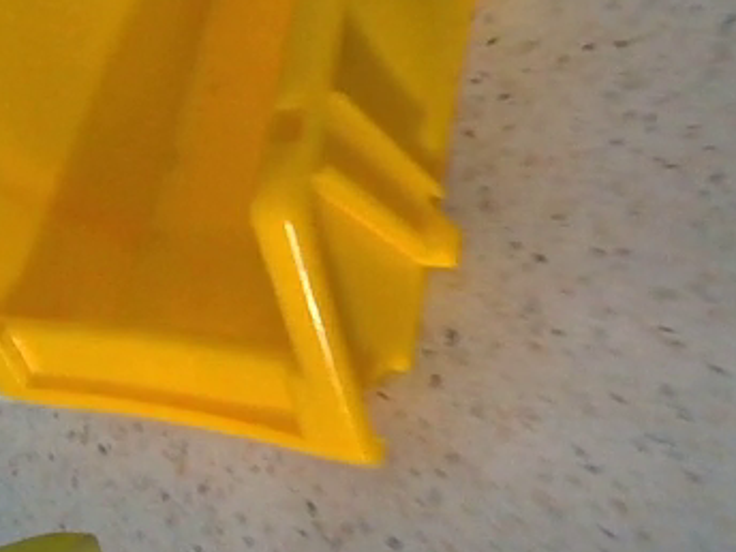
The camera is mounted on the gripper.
The camera sees the yellow-orange bin at pixel (172,105) at a depth of 274 mm.
The distance between the lens and point (707,95) is 196 mm.
The range from the camera to point (221,546) is 228 mm.
In the depth comparison of point (259,46) and point (326,544), the closer one is point (326,544).
The camera is separated from point (510,322) by 204 mm.
The distance from the camera to point (621,180) comes out to 200 mm.
The z-distance from the camera to point (202,16) is 282 mm.
